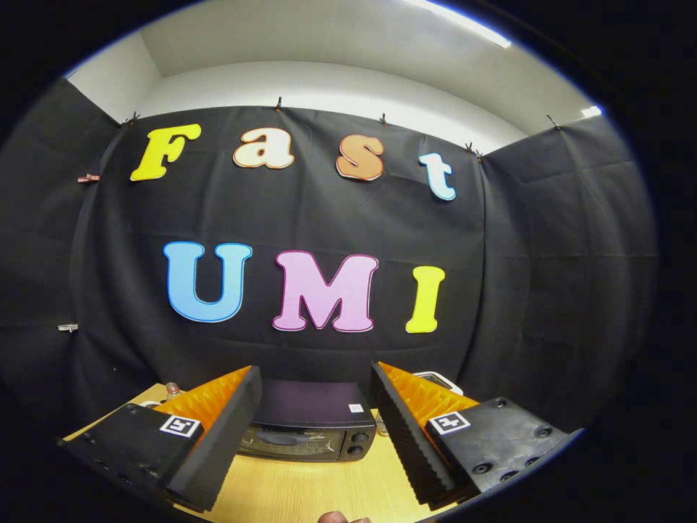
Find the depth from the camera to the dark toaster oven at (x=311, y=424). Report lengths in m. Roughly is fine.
Somewhere near 0.36 m.
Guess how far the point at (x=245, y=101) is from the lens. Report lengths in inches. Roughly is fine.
About 31 in from the camera.
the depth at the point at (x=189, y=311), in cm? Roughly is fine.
Estimated at 66 cm.
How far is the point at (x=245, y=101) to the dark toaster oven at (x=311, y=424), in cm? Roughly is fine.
The distance is about 142 cm.
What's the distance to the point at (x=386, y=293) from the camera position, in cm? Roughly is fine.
It's 85 cm away.
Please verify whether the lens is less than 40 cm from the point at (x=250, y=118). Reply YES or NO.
NO
